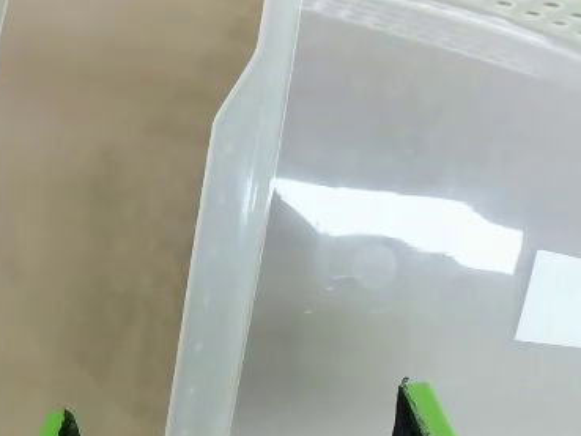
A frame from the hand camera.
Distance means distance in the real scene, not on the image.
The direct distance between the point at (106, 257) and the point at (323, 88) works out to 89 mm.
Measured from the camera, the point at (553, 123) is 195 mm away.
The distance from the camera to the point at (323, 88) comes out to 182 mm.
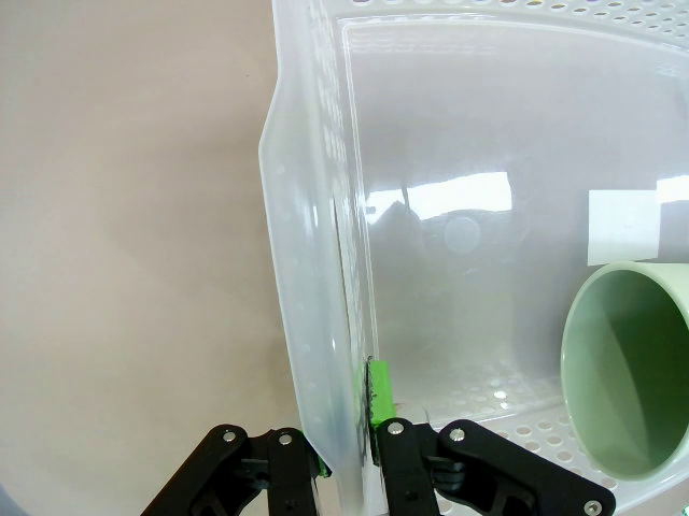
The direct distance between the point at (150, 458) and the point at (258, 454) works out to 176 mm.
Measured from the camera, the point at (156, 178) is 165 mm away.
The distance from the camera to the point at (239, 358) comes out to 186 mm.
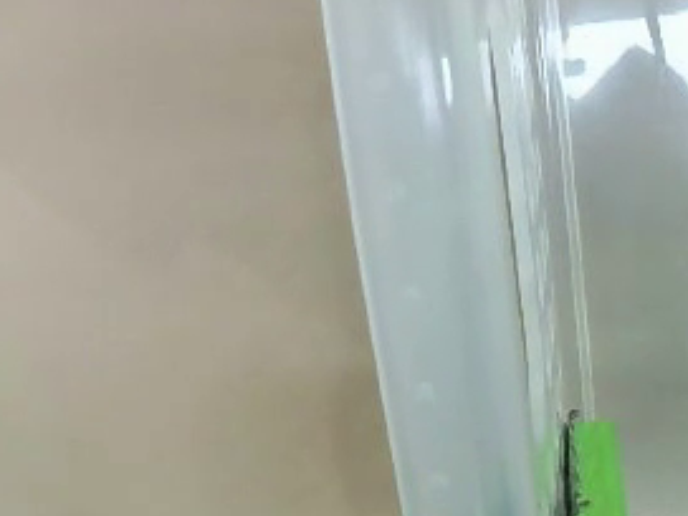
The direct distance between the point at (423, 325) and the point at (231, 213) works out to 103 mm.
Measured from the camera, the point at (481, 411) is 88 mm away.
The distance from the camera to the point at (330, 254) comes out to 179 mm.
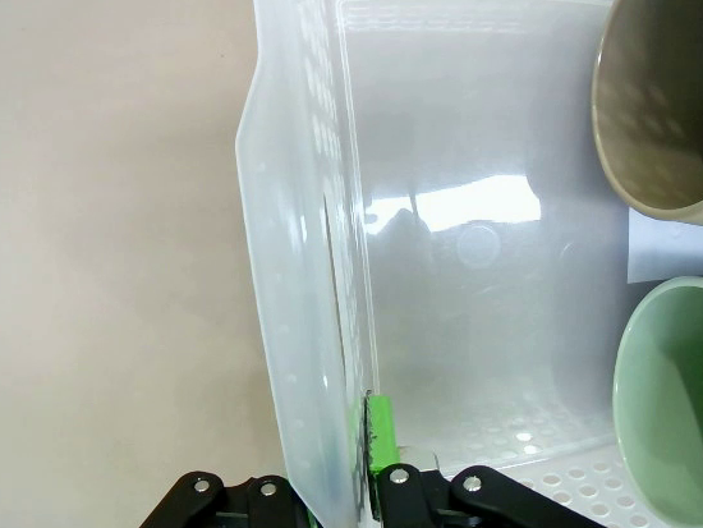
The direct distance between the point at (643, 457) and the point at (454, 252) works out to 113 mm.
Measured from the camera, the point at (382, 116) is 147 mm away.
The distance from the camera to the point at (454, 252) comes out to 158 mm.
